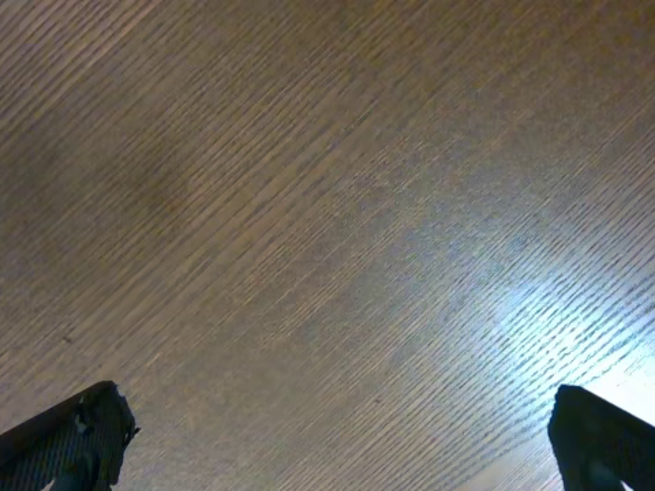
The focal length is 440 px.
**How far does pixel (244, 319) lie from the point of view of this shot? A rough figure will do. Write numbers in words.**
twenty centimetres

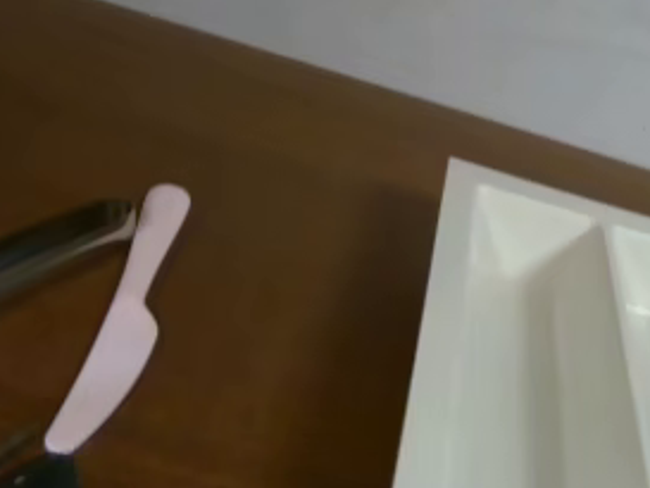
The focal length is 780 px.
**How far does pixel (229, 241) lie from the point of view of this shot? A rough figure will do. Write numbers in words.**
forty-one centimetres

